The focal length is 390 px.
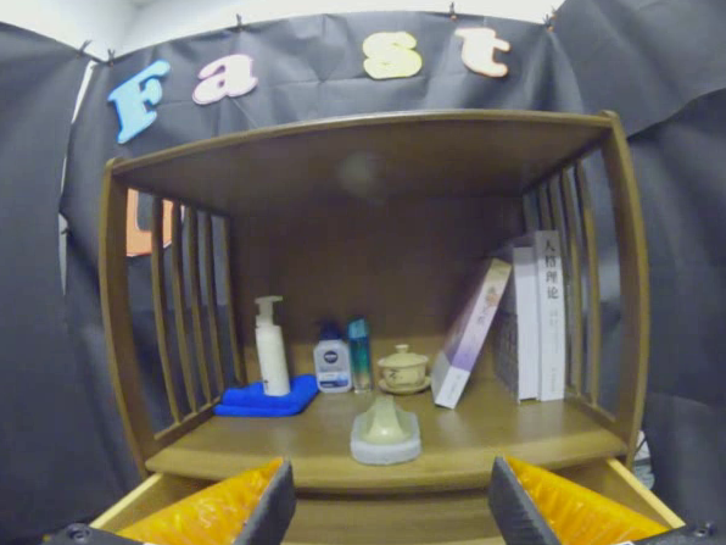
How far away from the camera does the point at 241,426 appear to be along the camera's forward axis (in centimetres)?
47.7

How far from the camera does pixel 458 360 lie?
0.500 meters

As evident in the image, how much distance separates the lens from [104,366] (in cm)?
98.6

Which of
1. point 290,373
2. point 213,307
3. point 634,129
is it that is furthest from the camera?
point 634,129

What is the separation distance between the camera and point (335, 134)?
1.170 ft

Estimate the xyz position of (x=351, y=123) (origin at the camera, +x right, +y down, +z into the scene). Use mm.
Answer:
(-13, -158, 339)

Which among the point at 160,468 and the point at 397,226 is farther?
the point at 397,226

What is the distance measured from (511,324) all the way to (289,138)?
39.8 cm

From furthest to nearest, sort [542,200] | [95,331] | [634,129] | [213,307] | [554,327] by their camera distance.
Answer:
[95,331]
[634,129]
[213,307]
[542,200]
[554,327]

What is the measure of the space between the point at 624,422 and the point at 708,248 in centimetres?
61.7

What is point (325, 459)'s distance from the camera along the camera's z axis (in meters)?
0.368

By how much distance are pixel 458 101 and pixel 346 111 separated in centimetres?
33.5

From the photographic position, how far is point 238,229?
27.74 inches

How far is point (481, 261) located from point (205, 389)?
0.500m

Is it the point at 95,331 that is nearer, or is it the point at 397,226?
the point at 397,226

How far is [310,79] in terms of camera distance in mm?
1096

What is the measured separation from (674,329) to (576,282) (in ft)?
1.846

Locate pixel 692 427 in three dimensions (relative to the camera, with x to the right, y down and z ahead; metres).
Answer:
(0.765, 0.393, 0.595)

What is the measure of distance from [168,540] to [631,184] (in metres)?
0.436

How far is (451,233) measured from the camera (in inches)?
25.87

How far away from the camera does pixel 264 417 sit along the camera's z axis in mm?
512

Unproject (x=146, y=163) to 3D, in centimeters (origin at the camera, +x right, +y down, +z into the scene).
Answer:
(-23.4, -13.9, 36.2)

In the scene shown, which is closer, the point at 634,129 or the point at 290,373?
the point at 290,373
